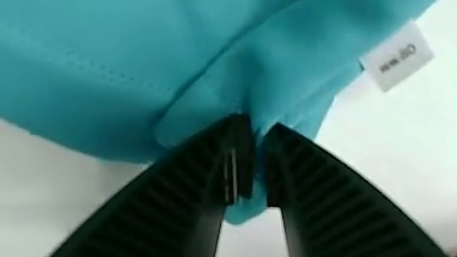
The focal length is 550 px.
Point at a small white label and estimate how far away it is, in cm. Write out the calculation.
Position in the image: (397, 58)
Opposite edges: (371, 78), (423, 38)
Apparent size = √((423 - 371)² + (78 - 38)²) = 66 px
Real size ≈ 1.7 cm
Distance from the camera = focal length × real size / apparent size = 550 × 1.7 / 66 = 14.2 cm
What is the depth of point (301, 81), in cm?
13.3
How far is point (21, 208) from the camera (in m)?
0.159
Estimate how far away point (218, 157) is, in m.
0.116
